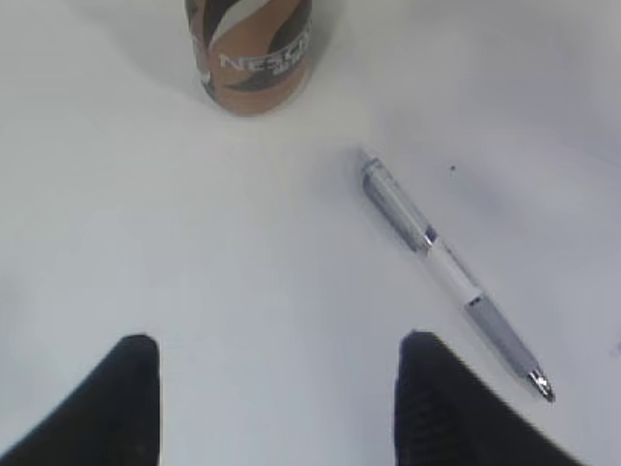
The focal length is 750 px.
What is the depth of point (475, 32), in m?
0.408
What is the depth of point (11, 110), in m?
0.395
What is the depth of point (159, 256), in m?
0.369
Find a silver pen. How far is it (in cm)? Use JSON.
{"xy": [382, 191], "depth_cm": 37.0}
